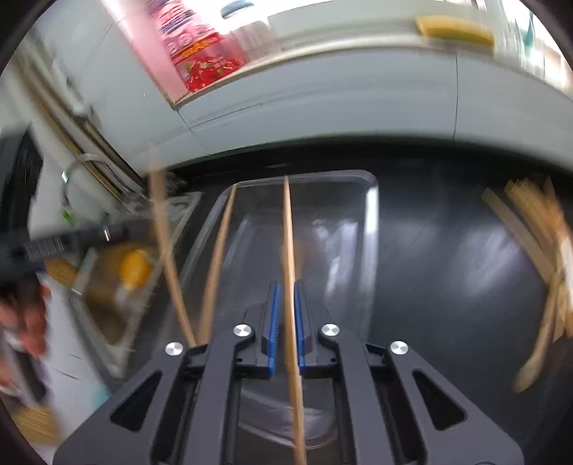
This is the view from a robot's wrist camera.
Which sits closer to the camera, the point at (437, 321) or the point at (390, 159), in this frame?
the point at (437, 321)

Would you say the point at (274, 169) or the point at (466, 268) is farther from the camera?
It's the point at (274, 169).

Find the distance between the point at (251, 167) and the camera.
Around 0.383m.

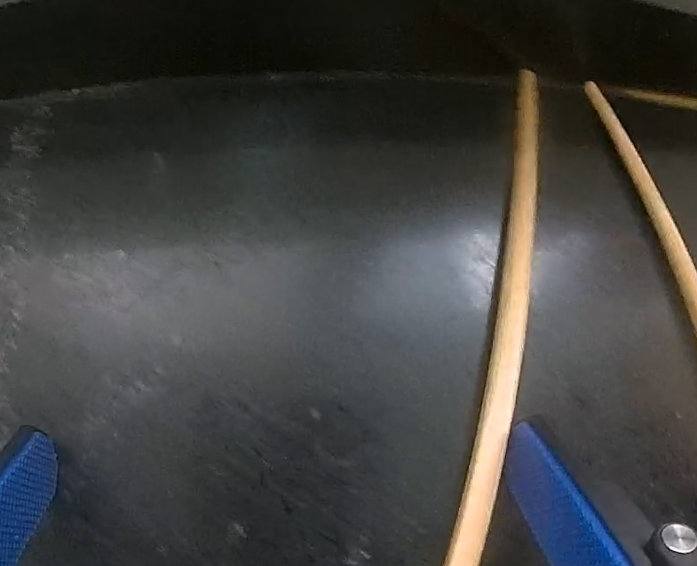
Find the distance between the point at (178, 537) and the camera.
Around 0.099m.

